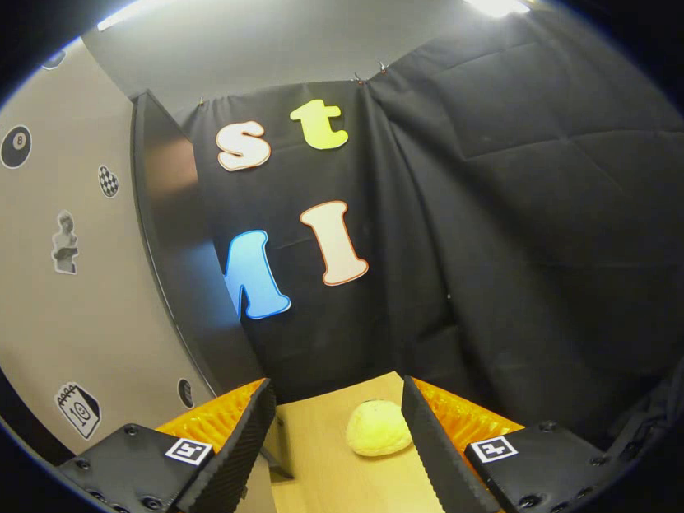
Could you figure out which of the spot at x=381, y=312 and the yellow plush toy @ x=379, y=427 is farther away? the spot at x=381, y=312
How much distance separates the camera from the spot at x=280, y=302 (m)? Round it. 0.82 m
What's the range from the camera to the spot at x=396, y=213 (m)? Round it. 0.92 m
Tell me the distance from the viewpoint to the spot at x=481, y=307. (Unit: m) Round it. 0.75 m
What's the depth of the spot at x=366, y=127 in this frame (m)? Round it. 0.96 m
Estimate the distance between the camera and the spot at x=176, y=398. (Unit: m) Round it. 0.22 m
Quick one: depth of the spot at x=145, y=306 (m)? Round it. 0.25 m
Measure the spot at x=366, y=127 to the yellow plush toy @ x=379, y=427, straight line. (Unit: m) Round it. 1.15 m
